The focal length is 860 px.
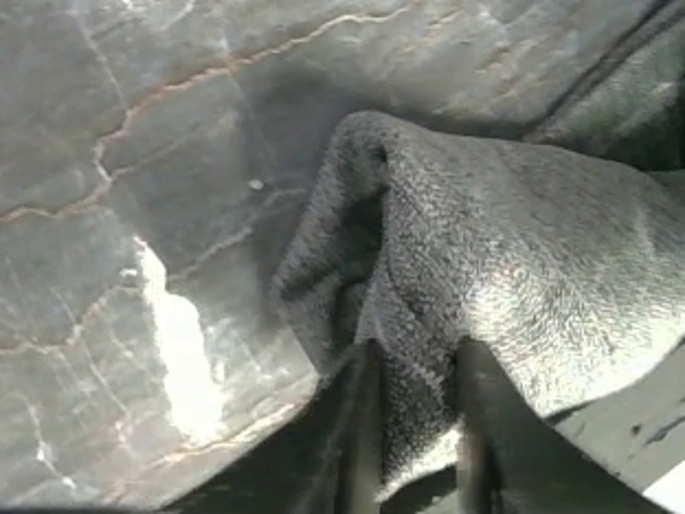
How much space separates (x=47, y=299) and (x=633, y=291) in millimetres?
114

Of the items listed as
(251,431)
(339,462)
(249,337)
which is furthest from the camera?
(251,431)

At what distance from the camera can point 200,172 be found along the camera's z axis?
151 mm

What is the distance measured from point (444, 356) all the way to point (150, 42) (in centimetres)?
6.9

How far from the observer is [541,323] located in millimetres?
160

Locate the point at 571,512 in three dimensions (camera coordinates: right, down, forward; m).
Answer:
(0.020, 0.023, 0.075)

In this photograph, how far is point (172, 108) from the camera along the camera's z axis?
0.459 ft

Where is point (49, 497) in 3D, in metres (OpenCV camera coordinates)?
(-0.058, 0.048, 0.178)

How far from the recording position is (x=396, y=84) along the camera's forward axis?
0.164 m

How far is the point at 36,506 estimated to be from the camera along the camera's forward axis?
18.3cm

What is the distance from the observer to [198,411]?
18.9cm

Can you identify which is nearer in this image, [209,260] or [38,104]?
[38,104]

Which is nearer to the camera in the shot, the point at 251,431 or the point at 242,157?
the point at 242,157

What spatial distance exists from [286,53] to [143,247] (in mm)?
42

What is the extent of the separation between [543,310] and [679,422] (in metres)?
0.268

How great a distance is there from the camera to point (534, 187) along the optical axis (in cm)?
17.1

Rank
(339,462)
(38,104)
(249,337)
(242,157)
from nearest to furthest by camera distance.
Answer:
(339,462) < (38,104) < (242,157) < (249,337)

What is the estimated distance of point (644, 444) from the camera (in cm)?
37.8

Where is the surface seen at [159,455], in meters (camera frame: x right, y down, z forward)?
(-0.039, 0.043, 0.189)

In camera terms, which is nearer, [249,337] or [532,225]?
[532,225]

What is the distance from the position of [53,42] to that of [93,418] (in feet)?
0.256

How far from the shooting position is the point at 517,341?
157 mm
